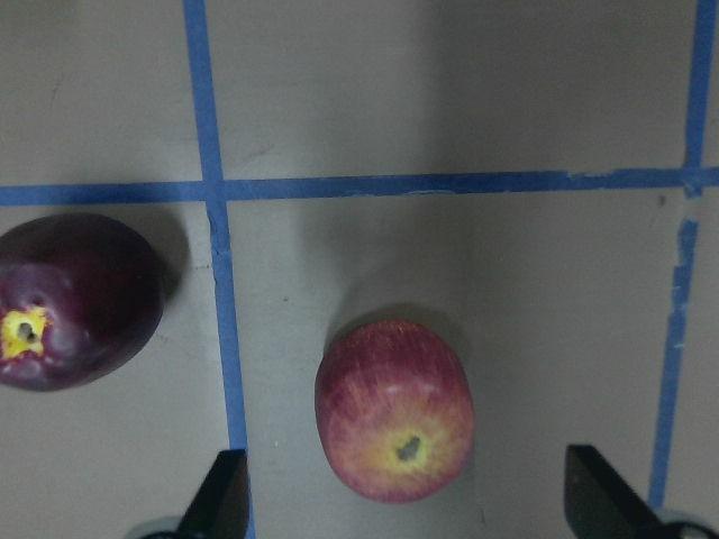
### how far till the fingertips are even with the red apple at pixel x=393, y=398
About 2.3 inches.

